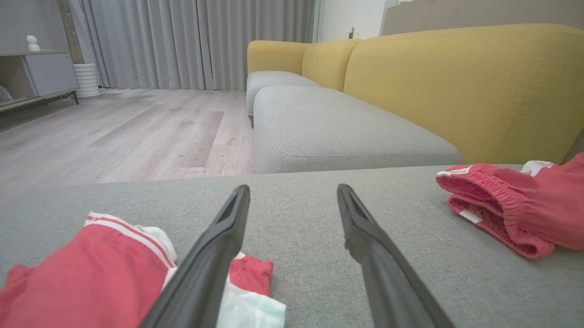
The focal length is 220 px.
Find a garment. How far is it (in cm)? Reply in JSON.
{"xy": [524, 204], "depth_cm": 19.0}
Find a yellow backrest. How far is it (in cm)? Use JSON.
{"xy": [483, 83], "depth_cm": 59.5}
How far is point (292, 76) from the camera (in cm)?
201.7
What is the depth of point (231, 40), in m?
3.019
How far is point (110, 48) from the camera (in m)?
2.784
